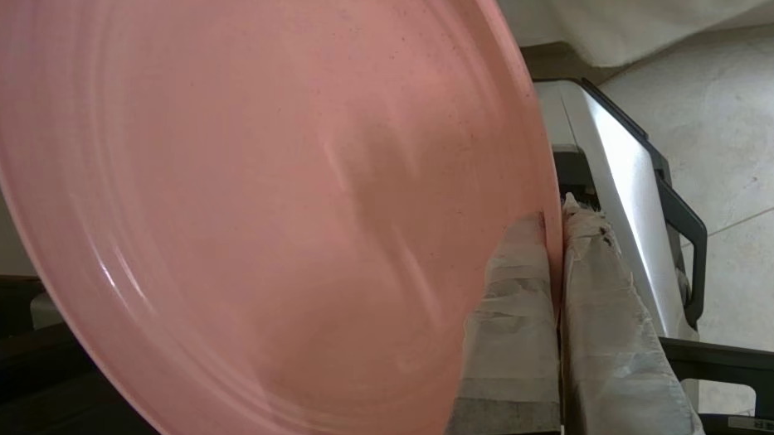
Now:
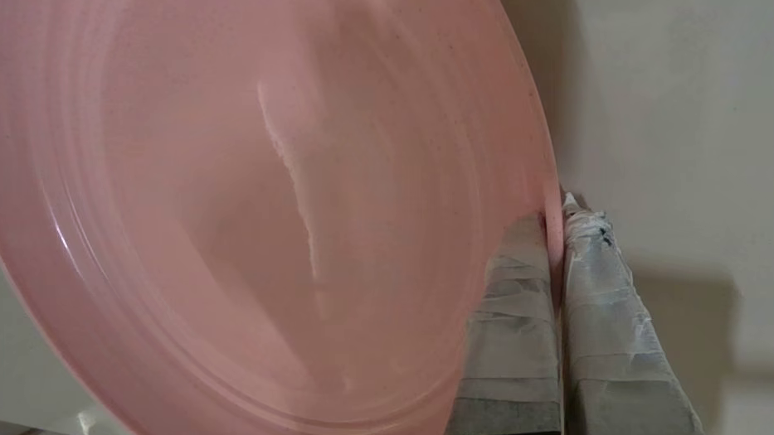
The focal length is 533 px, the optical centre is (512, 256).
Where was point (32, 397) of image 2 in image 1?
out of view
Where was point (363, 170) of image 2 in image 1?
out of view
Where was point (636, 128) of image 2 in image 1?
out of view
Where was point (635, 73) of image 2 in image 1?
out of view
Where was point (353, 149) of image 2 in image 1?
out of view
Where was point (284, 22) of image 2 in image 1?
out of view
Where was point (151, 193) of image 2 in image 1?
out of view
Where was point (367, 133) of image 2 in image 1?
out of view
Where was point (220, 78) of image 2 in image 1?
out of view
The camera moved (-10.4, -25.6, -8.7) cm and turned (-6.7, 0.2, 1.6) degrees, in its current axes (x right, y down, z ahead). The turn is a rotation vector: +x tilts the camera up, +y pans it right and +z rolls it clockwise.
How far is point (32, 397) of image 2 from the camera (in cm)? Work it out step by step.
In image 1: out of view, so can't triangulate
Depth ~ 25.5 cm
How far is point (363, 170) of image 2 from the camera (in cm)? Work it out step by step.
In image 1: out of view, so can't triangulate
Depth ~ 20.1 cm
